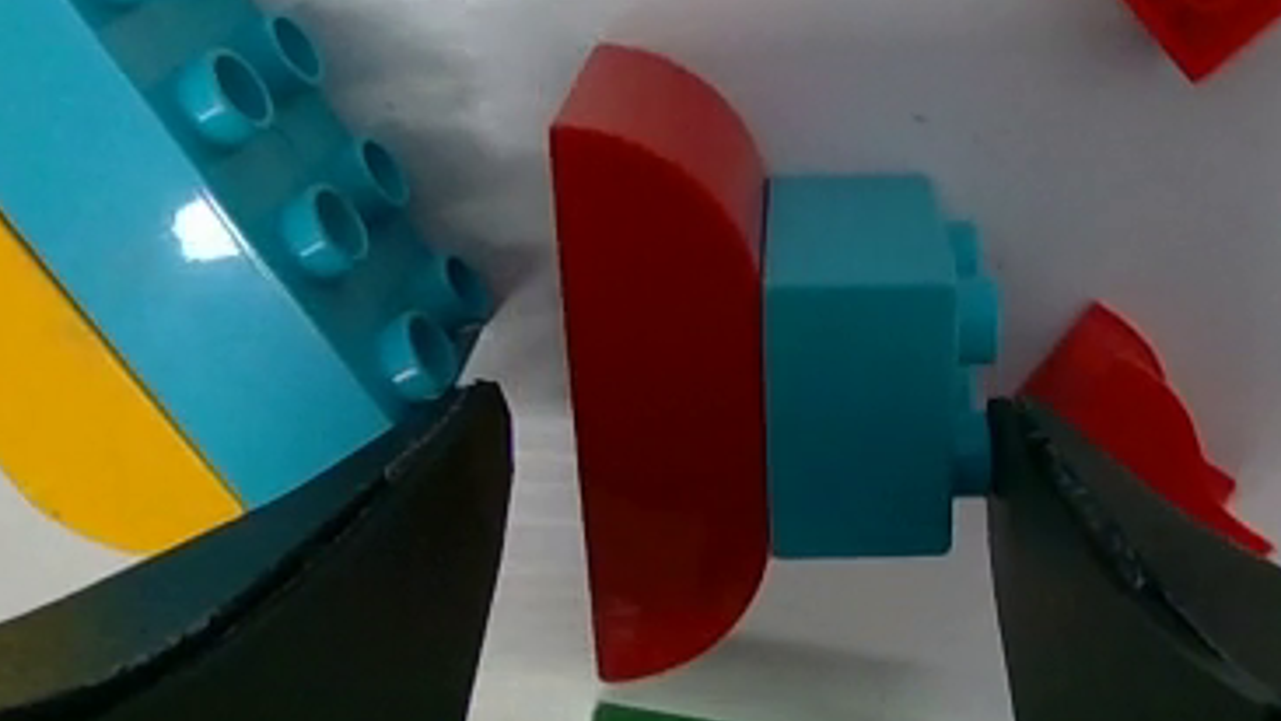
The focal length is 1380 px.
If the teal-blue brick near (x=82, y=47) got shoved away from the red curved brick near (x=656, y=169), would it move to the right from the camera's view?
no
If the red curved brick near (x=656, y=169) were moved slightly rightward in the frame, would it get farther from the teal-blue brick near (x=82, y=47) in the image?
yes
